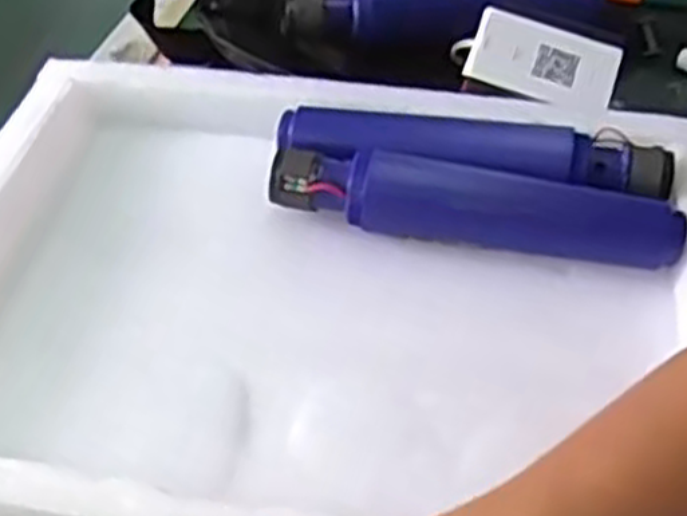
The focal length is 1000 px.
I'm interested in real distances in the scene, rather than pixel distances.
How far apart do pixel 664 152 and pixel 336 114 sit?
16.3 centimetres

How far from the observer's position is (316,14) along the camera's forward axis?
584mm

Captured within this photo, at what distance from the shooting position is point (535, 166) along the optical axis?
0.482 meters

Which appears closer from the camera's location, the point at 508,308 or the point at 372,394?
the point at 372,394

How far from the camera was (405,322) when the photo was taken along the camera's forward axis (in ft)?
1.457

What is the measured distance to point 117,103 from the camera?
1.784ft

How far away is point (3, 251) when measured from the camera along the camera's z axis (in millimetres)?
438

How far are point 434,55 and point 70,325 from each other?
29.5 cm

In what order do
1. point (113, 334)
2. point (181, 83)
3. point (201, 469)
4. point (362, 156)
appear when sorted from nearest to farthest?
point (201, 469)
point (113, 334)
point (362, 156)
point (181, 83)

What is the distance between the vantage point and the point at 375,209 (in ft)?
1.553

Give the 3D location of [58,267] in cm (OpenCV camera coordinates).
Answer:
(-13.1, 0.4, 45.4)

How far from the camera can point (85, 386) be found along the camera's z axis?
0.415 metres

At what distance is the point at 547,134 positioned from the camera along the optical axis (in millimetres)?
499

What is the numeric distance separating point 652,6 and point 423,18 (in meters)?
0.190

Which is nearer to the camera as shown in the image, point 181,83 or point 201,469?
point 201,469

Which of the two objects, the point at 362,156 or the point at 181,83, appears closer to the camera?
the point at 362,156

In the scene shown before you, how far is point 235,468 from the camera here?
1.256 feet

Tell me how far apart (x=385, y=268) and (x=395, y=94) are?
107 mm

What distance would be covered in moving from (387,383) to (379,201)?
0.309 ft

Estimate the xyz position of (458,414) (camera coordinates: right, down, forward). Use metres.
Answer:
(0.047, 0.064, 0.413)

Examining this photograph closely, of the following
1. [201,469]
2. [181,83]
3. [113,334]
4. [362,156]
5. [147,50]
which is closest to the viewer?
[201,469]

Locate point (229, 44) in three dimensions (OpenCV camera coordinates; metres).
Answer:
(-0.067, -0.124, 0.584)

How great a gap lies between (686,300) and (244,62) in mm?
276
